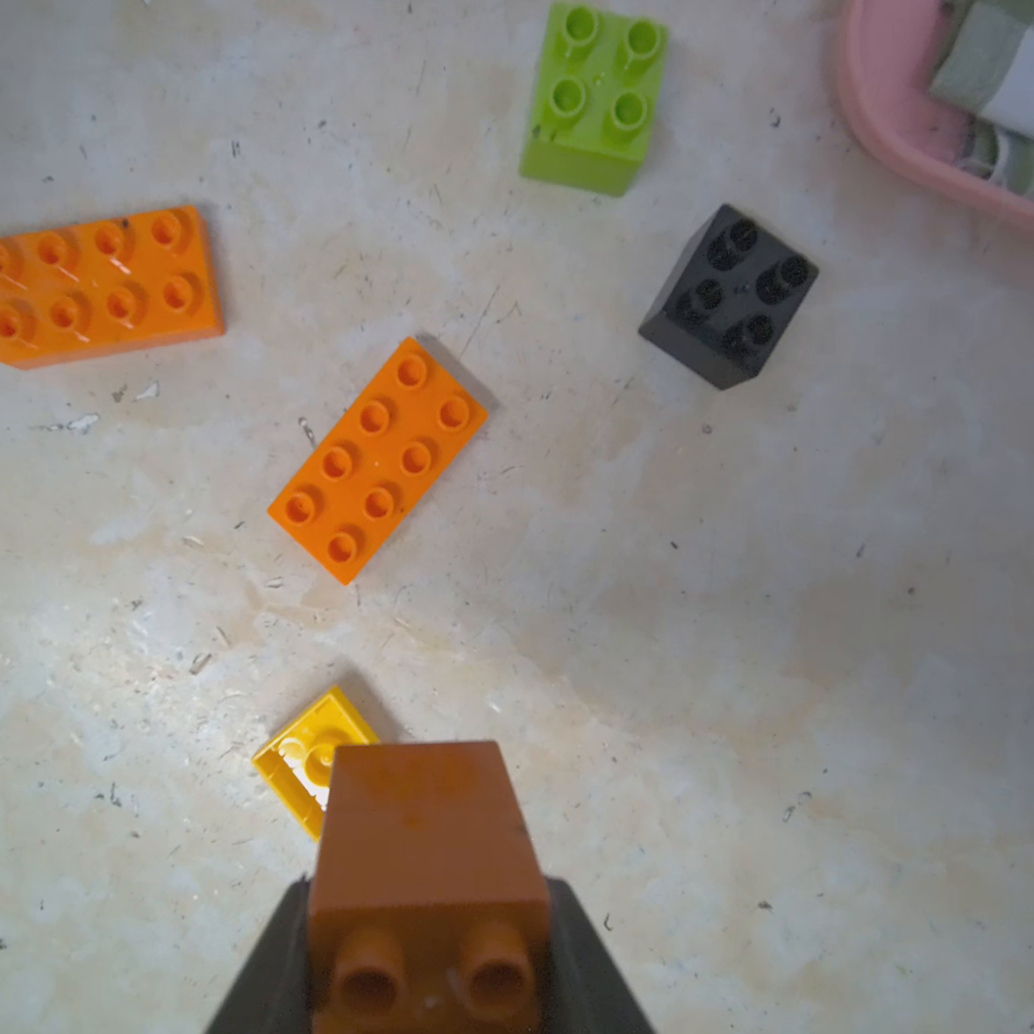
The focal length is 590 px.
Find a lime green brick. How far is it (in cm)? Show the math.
Pixel: (606, 52)
Edge pixels: (535, 87), (654, 111)
Apparent size = √((654 − 535)² + (111 − 87)²) = 121 px
Real size ≈ 3.1 cm
Depth = focal length × real size / apparent size = 590 × 3.1 / 121 = 15.1 cm
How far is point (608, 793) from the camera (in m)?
0.189
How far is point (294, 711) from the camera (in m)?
0.187
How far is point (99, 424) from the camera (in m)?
0.180
